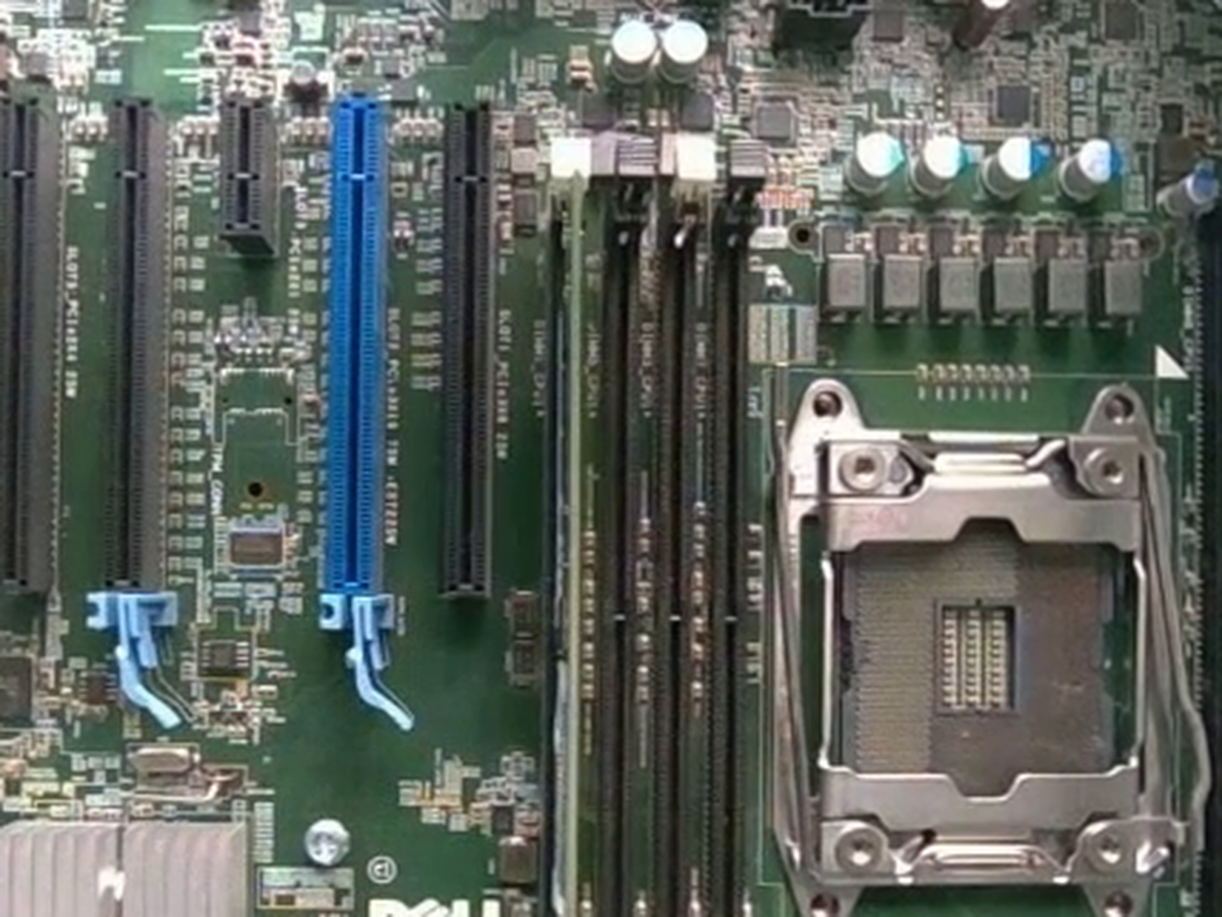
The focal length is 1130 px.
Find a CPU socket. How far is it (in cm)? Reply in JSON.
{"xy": [969, 647], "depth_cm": 21.3}
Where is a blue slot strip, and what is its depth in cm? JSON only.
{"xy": [355, 347], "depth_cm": 20.5}
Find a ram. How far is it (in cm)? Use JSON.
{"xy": [572, 575], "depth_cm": 20.5}
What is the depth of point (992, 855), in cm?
20.9
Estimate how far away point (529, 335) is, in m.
0.214
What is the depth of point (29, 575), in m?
0.202
